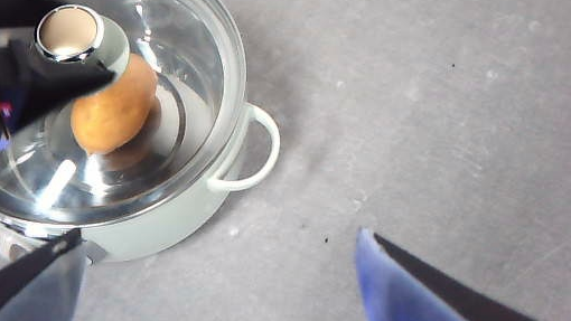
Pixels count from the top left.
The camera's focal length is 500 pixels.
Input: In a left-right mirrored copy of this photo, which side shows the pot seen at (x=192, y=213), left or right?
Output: right
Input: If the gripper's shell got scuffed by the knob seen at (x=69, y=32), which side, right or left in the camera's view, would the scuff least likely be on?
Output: right
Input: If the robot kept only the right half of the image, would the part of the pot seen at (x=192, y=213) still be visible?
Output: no
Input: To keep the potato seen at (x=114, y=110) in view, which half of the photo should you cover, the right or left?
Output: right
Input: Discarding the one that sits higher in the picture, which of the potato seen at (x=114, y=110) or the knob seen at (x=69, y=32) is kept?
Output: the potato
